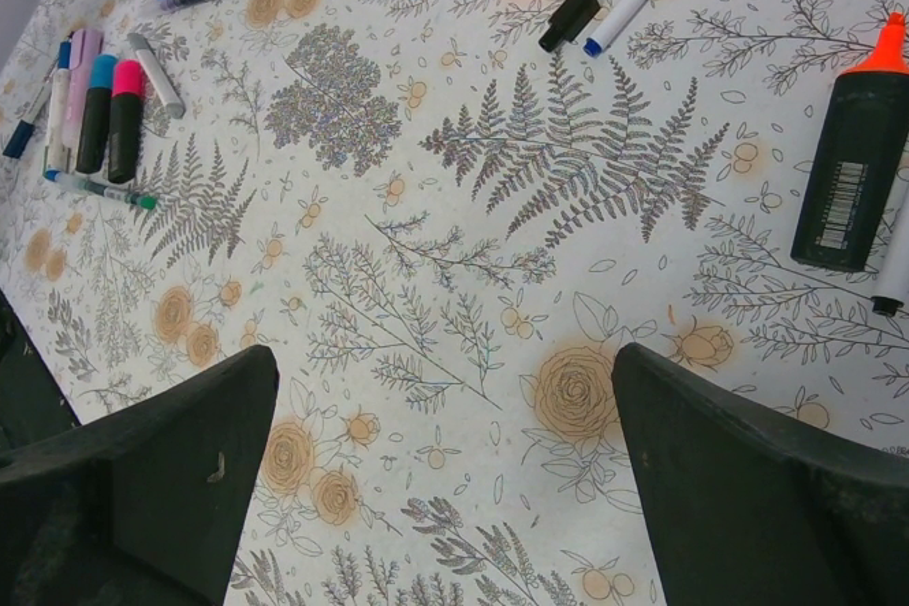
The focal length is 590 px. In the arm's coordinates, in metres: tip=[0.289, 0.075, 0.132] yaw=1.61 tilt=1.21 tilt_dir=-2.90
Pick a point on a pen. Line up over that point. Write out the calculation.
Pen: pixel (894, 283)
Going straight down, the gripper lands at: (590, 397)
Gap right in the image: about 0.113 m
Gap up in the image: about 0.032 m
Image right, in the arm's axes = (cos(yaw), sin(yaw)) = (cos(1.61), sin(1.61)) = (-0.039, 0.999)
Image up, in the arm's axes = (-sin(yaw), cos(yaw)) = (-0.999, -0.039)
Move = gap right * image right + gap up * image up = 0.113 * (-0.039, 0.999) + 0.032 * (-0.999, -0.039) = (-0.036, 0.112) m
Goal = tip + move = (0.289, 0.075) + (-0.036, 0.112) = (0.253, 0.187) m
Distance to move = sqrt((-0.036)^2 + 0.112^2) = 0.118 m
Lined up before moving (within 0.02 m)? 0.118 >= 0.02, so no
